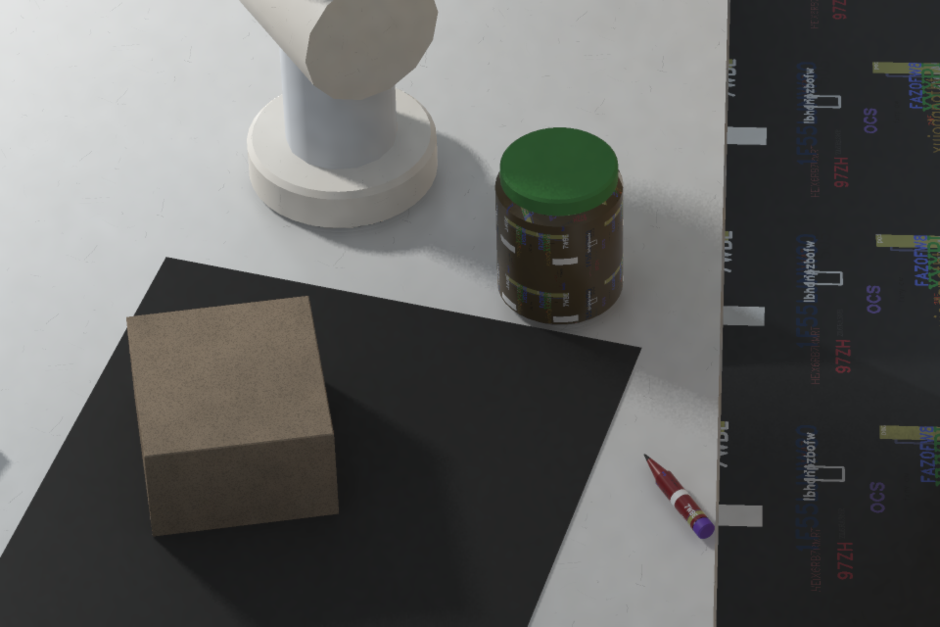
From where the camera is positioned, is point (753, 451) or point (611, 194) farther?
point (753, 451)

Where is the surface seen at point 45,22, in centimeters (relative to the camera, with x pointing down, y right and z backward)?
(-22.7, -33.0, -315.2)

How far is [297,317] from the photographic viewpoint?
2.775m

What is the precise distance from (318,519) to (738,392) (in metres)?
1.188

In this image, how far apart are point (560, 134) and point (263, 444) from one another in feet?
1.102

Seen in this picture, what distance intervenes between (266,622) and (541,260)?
0.345 meters

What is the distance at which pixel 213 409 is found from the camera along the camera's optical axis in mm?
2709

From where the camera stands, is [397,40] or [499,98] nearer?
[397,40]

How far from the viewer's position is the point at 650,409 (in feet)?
9.219

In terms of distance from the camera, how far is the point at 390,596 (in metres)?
2.681

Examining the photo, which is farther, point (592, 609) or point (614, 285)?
point (614, 285)

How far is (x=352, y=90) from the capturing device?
288.4 centimetres

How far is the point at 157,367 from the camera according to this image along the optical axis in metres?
2.741

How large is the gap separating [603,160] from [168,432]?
373mm

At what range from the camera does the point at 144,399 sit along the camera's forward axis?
8.917 feet

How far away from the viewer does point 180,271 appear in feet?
9.605

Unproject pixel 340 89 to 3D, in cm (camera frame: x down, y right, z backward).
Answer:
(-15.9, -9.2, -287.7)
